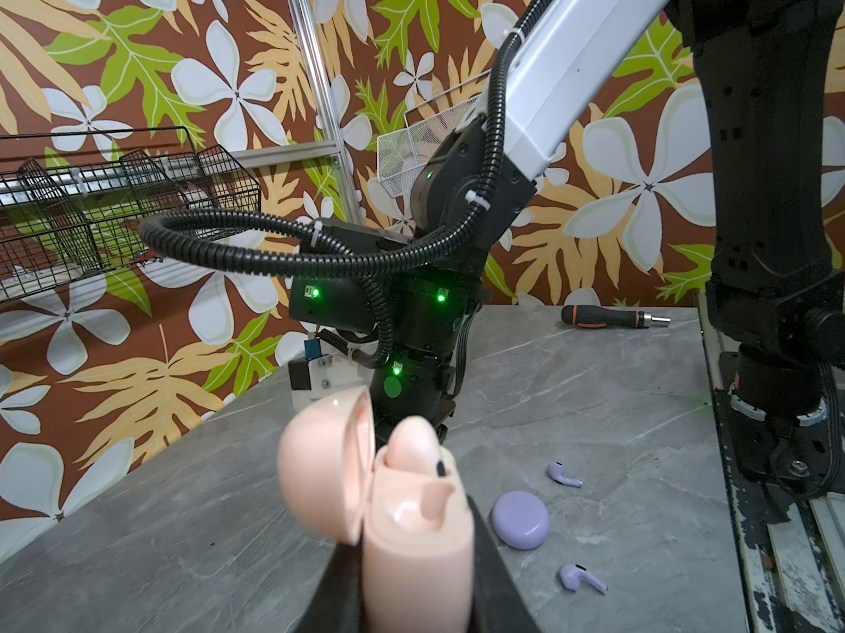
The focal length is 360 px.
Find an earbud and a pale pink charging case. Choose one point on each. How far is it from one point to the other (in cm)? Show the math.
Earbud: pixel (571, 572), depth ≈ 27.6 cm
Pale pink charging case: pixel (352, 498), depth ≈ 6.8 cm
Offset across the image ≈ 20.4 cm
Depth offset = 27.6 − 6.8 = 20.8 cm
Straight-line distance = √(offset across the image² + depth offset²) = √(20.4² + 20.8²) = 29.1 cm
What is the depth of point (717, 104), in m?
0.26
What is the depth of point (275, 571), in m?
0.34
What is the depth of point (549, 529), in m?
0.31
